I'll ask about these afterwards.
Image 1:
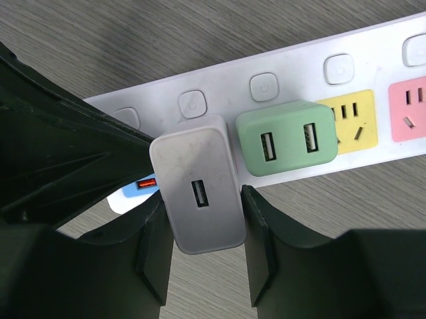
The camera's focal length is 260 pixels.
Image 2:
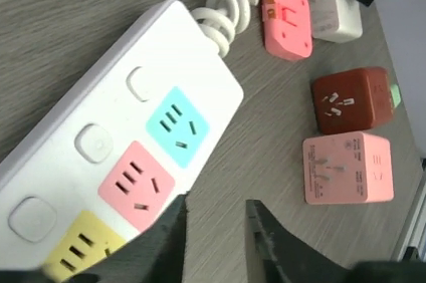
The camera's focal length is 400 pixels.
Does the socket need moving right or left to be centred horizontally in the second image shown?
right
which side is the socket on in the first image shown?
right
